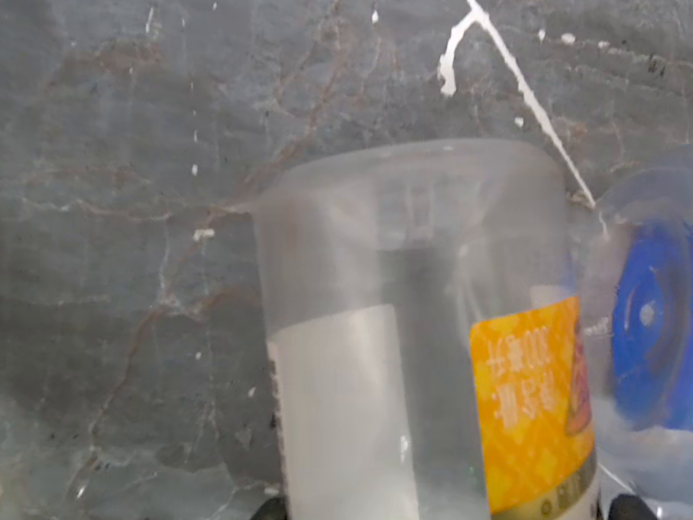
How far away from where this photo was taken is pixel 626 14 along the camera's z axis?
4.86 inches

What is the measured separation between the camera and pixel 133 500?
0.132 meters

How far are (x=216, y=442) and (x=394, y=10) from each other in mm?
107

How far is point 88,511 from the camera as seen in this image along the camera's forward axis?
133mm

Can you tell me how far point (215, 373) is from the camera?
0.131 m

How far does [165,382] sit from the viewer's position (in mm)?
132

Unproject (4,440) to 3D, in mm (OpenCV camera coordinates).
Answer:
(-74, 38, 135)

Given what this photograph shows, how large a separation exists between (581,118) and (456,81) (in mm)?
34

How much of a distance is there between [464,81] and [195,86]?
6.5cm

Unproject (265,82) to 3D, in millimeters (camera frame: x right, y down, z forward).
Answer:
(-18, -40, 131)

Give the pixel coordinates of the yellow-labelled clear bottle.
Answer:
(396, 317)

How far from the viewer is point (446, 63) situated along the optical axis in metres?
0.127

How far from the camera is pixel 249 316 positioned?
5.14 inches

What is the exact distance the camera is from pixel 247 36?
0.132 metres

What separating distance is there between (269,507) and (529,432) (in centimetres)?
4.7
